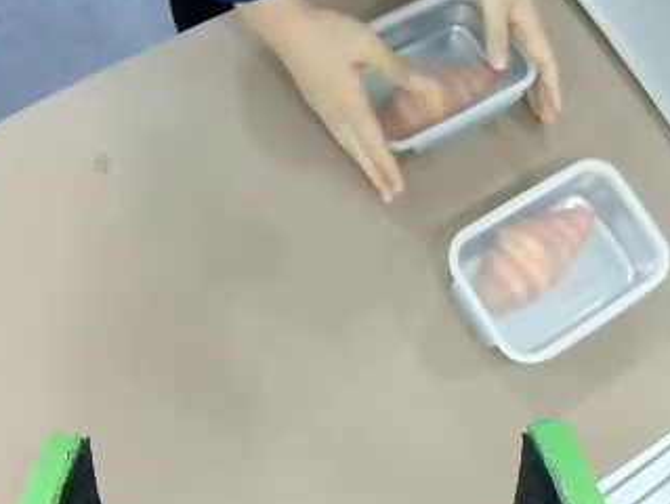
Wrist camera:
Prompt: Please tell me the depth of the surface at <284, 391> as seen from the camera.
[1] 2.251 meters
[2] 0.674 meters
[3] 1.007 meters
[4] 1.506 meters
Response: [2] 0.674 meters

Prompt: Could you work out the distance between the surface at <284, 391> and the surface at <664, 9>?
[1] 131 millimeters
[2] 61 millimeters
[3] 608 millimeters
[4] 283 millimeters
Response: [3] 608 millimeters

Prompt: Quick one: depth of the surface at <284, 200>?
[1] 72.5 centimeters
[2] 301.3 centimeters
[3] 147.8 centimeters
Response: [1] 72.5 centimeters

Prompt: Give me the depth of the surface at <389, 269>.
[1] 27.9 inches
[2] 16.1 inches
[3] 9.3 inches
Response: [1] 27.9 inches

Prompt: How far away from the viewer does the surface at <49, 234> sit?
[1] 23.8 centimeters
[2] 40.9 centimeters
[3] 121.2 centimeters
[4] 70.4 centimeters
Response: [4] 70.4 centimeters

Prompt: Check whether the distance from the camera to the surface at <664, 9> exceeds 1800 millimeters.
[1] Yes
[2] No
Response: [2] No

